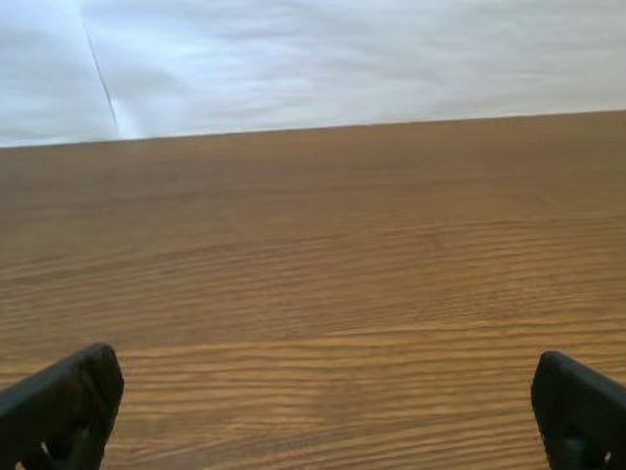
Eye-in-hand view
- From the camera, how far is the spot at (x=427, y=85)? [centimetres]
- Approximately 60.3 cm.
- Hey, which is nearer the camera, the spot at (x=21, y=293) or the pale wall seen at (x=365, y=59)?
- It's the spot at (x=21, y=293).
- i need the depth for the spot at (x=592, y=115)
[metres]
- Close to 0.632 m.
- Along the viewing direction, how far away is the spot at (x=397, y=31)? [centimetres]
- Depth: 55.8 cm.
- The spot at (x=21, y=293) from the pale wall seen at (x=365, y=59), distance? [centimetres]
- Straight line: 47.8 cm.
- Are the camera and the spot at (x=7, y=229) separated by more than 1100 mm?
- nope
